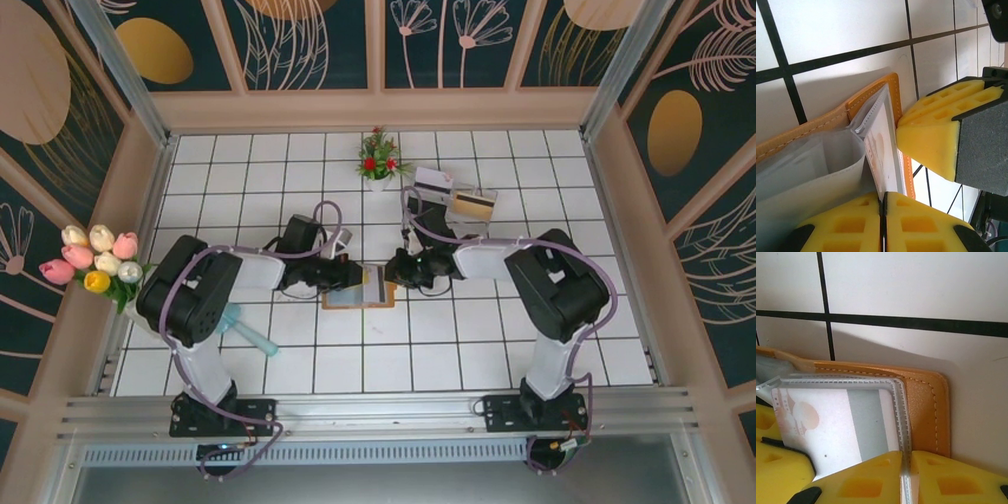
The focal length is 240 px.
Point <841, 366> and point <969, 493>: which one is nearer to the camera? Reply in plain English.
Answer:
Point <969, 493>, by the look of it.
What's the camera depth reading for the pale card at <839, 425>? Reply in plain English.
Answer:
The camera is 10.0 cm from the pale card at <839, 425>.
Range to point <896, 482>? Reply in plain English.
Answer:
6.7 cm, roughly.
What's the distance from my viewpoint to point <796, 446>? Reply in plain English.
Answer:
It's about 11.5 cm away.
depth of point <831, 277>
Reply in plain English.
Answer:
Approximately 10.0 cm.
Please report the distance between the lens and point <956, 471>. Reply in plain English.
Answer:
It's about 7.0 cm away.
